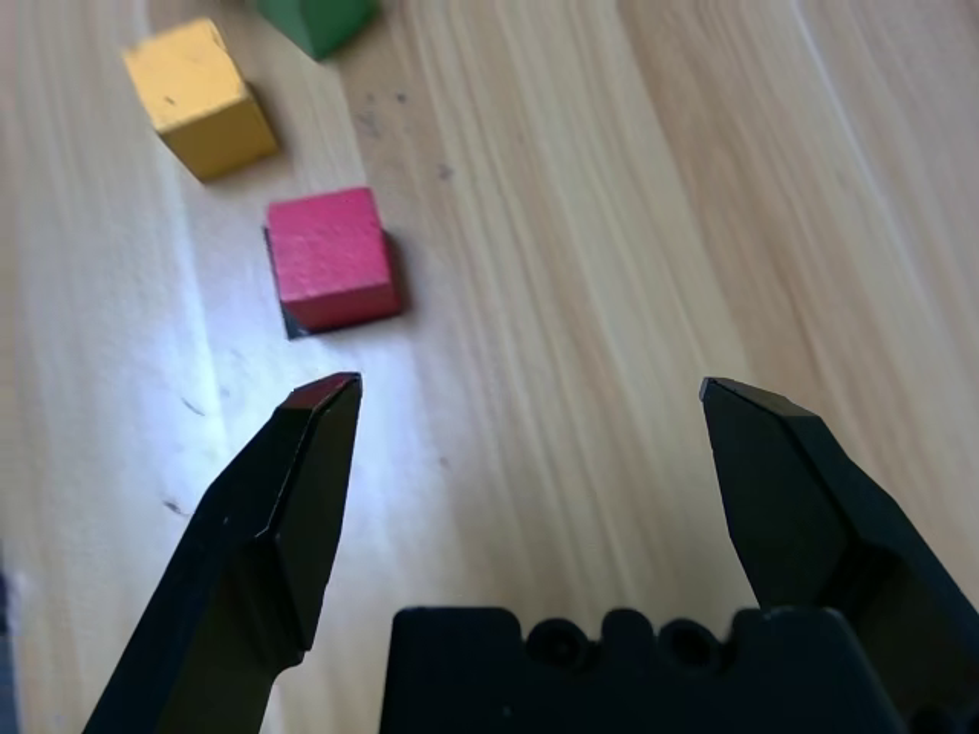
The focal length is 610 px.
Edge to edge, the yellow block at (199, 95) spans 0.04 m.
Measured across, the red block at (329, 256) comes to 0.04 m.
